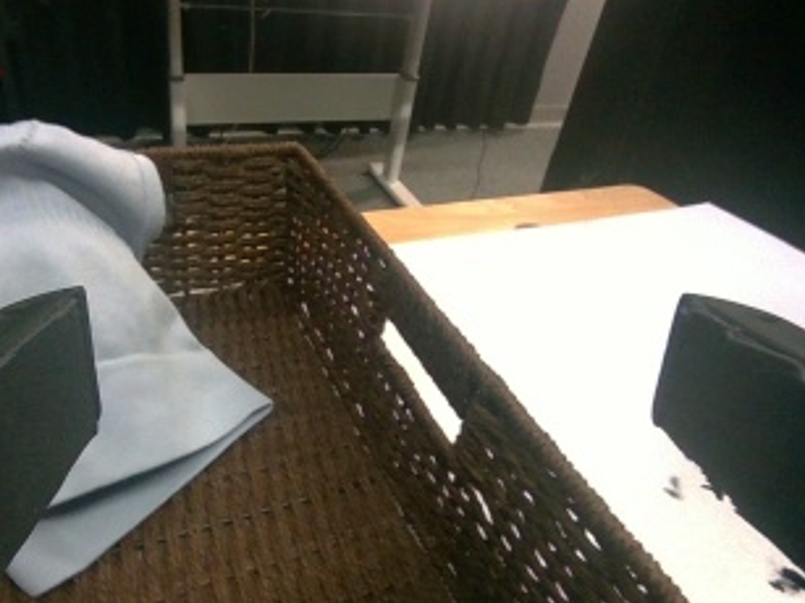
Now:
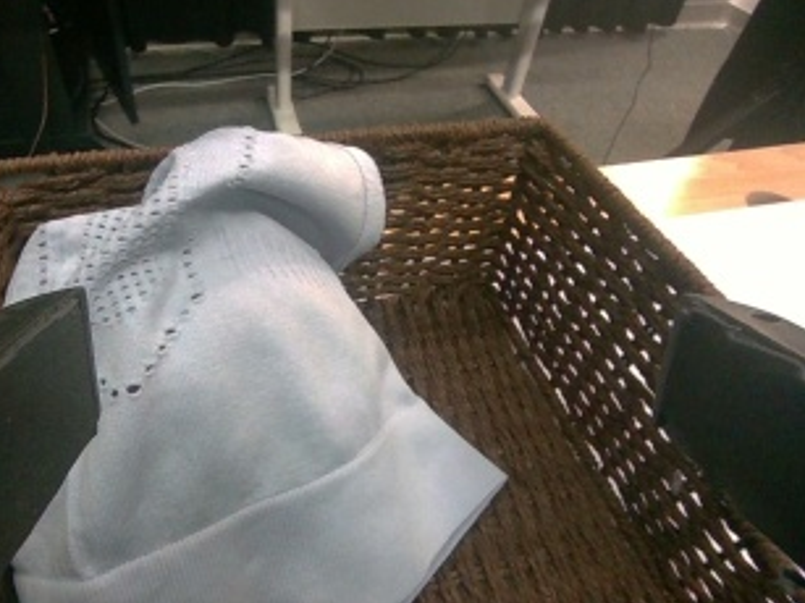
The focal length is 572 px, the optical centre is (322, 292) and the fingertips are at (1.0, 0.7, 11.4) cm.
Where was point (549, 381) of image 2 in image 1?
[322, 344]
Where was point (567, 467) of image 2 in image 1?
[327, 399]
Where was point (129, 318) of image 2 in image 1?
out of view
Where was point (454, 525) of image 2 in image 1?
[224, 431]
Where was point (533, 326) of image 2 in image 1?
[313, 305]
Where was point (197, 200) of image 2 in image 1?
out of view
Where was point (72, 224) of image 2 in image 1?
out of view
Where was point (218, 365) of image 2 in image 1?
[5, 271]
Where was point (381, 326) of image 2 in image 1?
[193, 311]
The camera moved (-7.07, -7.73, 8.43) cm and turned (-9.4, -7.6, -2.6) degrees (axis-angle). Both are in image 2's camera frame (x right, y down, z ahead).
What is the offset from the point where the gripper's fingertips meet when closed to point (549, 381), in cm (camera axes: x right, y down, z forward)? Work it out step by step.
Match in image 1: (322, 344)
Lens distortion: small
With the camera's turn undone = (322, 344) rotated by (9.4, 7.6, 2.6) degrees = (398, 252)
Disparity in x = 398 - 549 = -151 px
Pixels from centre = 398 - 322 = 76 px
Depth = (focal length · move right - pixels from centre · move ahead) / disparity = (572 · (-7.07) - 76 · 8.43) / (-151) = (-4044.04 - 640.68) / (-151) = -4684.72 / (-151) = 31.0 cm
Right of the camera = (x - centre x) · depth / focal length = (549 - 322) · 31.0 / 572 = 12.3 cm
Down from the camera = (y - centre y) · depth / focal length = (381 - 292) · 31.0 / 572 = 4.8 cm
From the fingertips = (right, down, depth) - fingertips = (12.3, 4.8, 31.0) - (1.0, 0.7, 11.4) = (11.3, 4.1, 19.6) cm
Between the fingers? no
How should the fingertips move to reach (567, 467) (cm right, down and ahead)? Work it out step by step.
Match in image 1: (327, 399)
Lens distortion: small
With the camera's turn undone = (327, 399) rotated by (9.4, 7.6, 2.6) degrees = (400, 306)
Disparity in x = 400 - 567 = -167 px
Pixels from centre = 400 - 322 = 78 px
Depth = (focal length · move right - pixels from centre · move ahead) / disparity = (572 · (-7.07) - 78 · 8.43) / (-167) = (-4044.04 - 657.54) / (-167) = -4701.58 / (-167) = 28.2 cm
Right of the camera = (x - centre x) · depth / focal length = (567 - 322) · 28.2 / 572 = 12.1 cm
Down from the camera = (y - centre y) · depth / focal length = (467 - 292) · 28.2 / 572 = 8.6 cm
From the fingertips = (right, down, depth) - fingertips = (12.1, 8.6, 28.2) - (1.0, 0.7, 11.4) = (11.1, 7.9, 16.8) cm
Between the fingers? no
